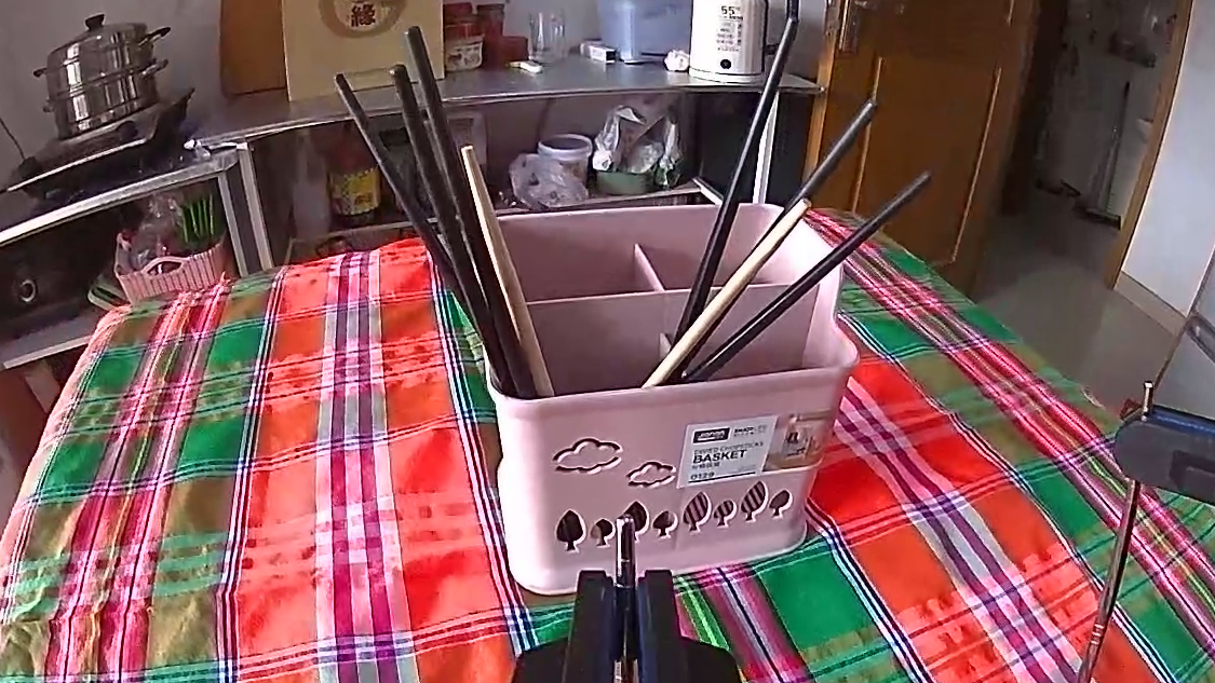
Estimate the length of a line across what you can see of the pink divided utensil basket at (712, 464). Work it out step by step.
Physical size ≈ 16.9 cm
Opposite edges: (666, 207), (684, 569)
Size in pixels = √((684 − 666)² + (569 − 207)²) = 362 px
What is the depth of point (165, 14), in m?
0.986
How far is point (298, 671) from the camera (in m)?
0.244
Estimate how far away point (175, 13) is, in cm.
99.6
